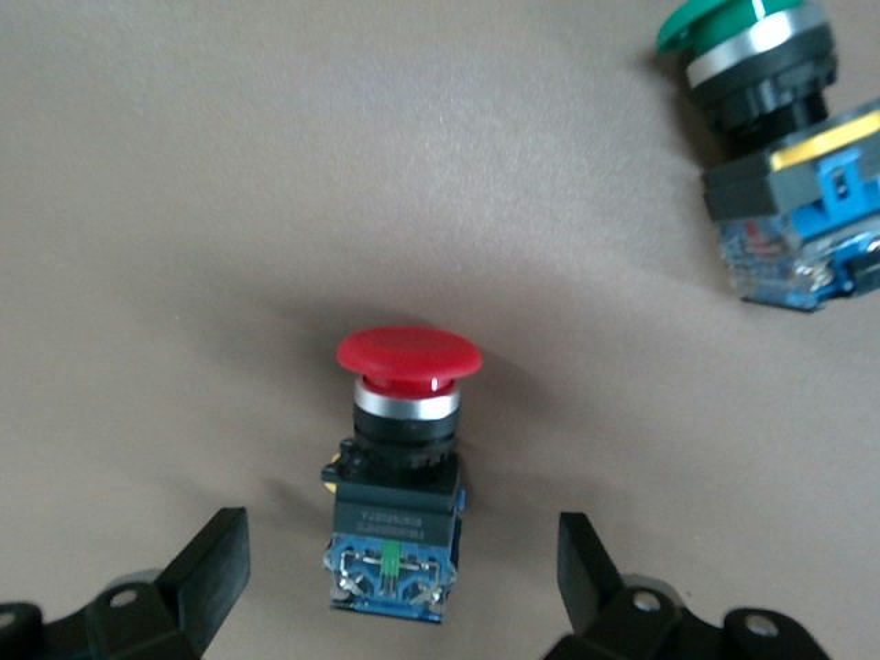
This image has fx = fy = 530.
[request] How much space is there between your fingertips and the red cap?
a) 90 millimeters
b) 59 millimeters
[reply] b) 59 millimeters
